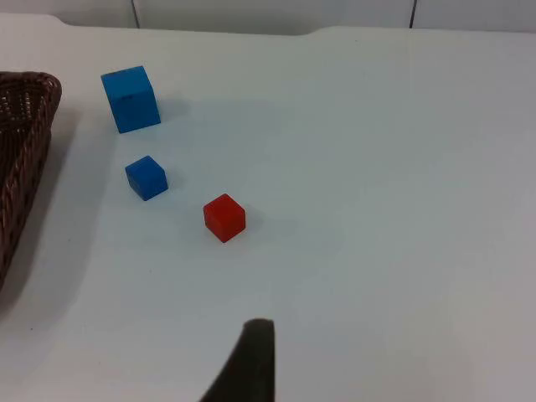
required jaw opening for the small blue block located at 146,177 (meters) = 0.040
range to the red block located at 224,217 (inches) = 18.7
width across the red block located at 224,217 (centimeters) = 4.3
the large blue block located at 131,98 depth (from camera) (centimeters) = 56.9
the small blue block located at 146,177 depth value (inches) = 20.1
